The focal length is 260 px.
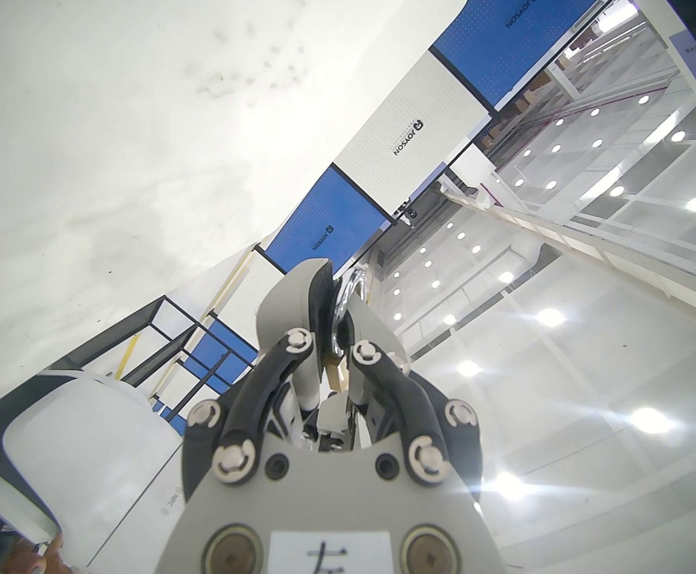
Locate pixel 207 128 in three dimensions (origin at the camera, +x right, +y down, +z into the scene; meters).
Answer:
(-0.089, -0.109, 0.171)

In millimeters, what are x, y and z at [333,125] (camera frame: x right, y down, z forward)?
(-8, -242, 380)

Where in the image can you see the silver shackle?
(350, 286)

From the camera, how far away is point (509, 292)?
9.11 metres

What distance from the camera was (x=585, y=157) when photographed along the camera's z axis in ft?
28.25

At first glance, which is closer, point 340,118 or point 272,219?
point 340,118

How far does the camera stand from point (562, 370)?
6.88m

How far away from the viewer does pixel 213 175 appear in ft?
0.75

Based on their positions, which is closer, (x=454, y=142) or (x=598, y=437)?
(x=454, y=142)

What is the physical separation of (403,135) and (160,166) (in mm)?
3140

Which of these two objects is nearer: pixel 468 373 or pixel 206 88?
pixel 206 88

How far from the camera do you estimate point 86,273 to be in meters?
0.19

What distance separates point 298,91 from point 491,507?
8.89 meters

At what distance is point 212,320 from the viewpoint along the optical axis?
4.58 m

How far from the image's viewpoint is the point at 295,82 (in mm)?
209

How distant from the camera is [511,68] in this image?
7.491 ft

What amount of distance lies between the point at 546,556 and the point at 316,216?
323.48 inches

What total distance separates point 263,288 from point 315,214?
154.3cm
